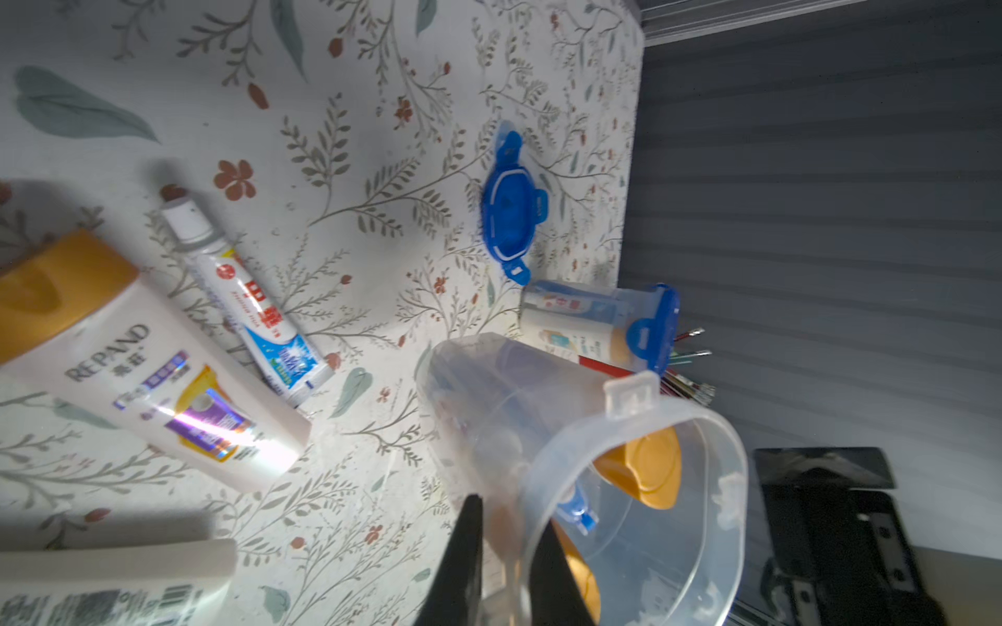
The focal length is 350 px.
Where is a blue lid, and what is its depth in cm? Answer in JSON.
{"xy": [655, 353], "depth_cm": 29.9}
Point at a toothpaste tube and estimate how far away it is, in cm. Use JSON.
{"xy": [290, 361], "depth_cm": 18.1}
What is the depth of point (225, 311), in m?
0.150
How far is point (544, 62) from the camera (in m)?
0.340
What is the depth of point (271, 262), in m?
0.173
